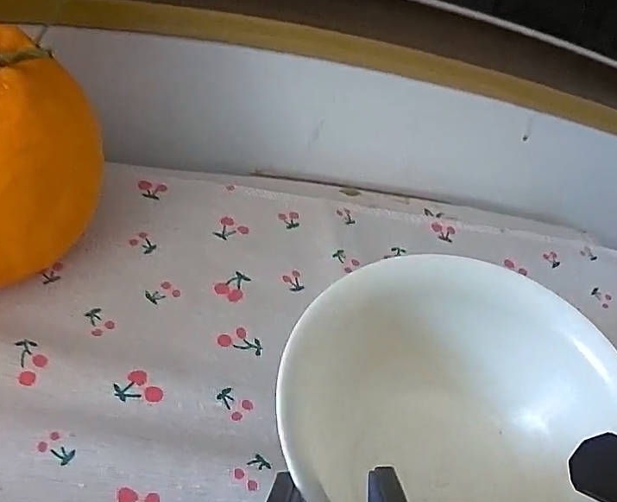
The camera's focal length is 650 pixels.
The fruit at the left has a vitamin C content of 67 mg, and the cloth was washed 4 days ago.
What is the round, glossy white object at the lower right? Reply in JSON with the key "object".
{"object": "bowl"}
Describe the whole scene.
A white bowl sits on a pale cloth printed with small cherries, and a round orange fruit is partly visible at the left edge. Behind them is a plain whitish surface with a yellowish-brown strip above it. Dark gripper tips show at the bottom of the view.
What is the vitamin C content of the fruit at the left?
The fruit at the left has a vitamin C content of 67 mg.
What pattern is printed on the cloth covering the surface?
Pink-red cherries with green stems
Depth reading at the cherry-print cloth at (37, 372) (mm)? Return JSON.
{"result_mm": 215}
